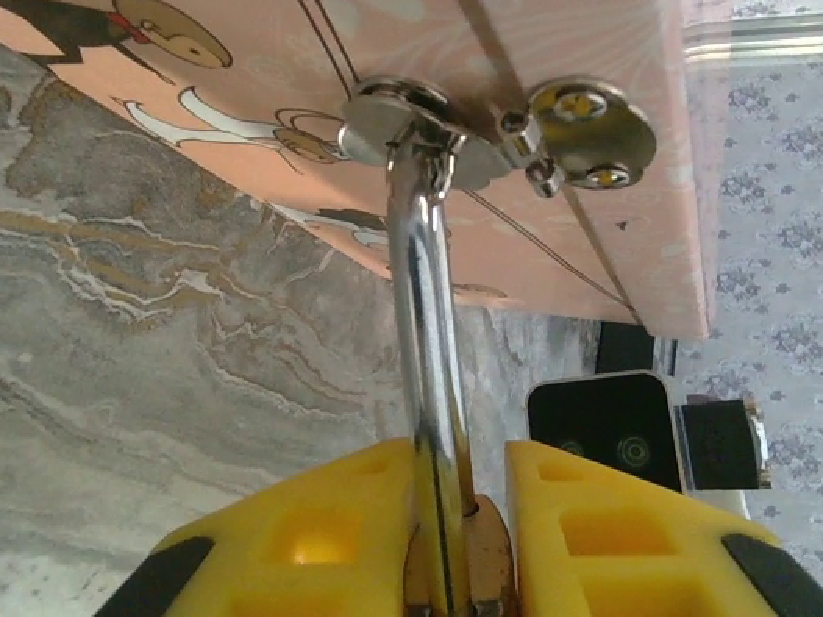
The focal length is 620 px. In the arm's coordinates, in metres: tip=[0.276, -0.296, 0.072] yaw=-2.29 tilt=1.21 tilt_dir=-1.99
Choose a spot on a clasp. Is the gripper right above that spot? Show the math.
Clasp: pixel (400, 125)
Spot straight below the gripper: (185, 413)
Gap right in the image ≈ -0.021 m, ignoring height (the point only appears right of the landing spot because of the viewpoint)
Gap up in the image ≈ 0.052 m
Image right, in the arm's axes = (cos(yaw), sin(yaw)) = (cos(-2.29), sin(-2.29)) = (-0.659, -0.752)
Image up, in the arm's axes = (-sin(yaw), cos(yaw)) = (0.752, -0.659)
Move = gap right * image right + gap up * image up = -0.021 * (-0.659, -0.752) + 0.052 * (0.752, -0.659) = (0.053, -0.018) m
New position = tip + move = (0.276, -0.296) + (0.053, -0.018) = (0.329, -0.314) m
Length of the move = sqrt(0.053^2 + (-0.018)^2) = 0.056 m
Lined up (within 0.02 m)? 0.056 >= 0.02, so no
